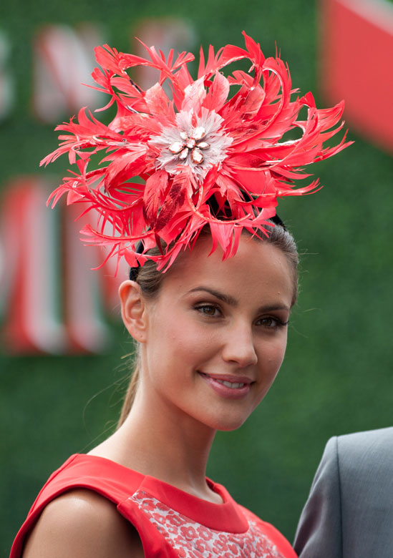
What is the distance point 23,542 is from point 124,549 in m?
0.24

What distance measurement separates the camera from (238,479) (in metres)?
10.4

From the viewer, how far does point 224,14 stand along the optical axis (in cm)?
1089

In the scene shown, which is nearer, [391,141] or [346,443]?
[346,443]

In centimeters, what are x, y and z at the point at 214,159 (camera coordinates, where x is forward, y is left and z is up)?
(333, -4, 26)

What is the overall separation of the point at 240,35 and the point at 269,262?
306 inches

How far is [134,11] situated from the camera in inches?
432

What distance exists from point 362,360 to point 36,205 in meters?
2.49

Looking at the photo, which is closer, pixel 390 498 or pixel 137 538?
pixel 137 538

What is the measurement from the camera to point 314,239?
35.0 feet

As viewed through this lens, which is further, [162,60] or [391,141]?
[391,141]

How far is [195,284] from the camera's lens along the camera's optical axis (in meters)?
3.36

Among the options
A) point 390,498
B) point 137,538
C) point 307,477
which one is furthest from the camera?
point 307,477

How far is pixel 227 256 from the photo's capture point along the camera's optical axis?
10.6 feet

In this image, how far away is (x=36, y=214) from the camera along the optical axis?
10.6 metres

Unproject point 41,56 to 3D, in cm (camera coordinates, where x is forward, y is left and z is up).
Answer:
(1093, 111, 159)

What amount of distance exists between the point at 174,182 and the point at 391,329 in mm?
7364

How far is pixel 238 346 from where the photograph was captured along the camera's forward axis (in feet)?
10.8

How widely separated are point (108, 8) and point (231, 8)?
89 cm

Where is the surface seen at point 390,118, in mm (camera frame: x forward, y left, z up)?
(10578, -1339, 1110)

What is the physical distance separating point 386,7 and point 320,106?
0.82 metres

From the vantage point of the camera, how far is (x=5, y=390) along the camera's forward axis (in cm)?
1059

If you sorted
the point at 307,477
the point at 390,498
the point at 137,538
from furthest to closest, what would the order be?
the point at 307,477 → the point at 390,498 → the point at 137,538
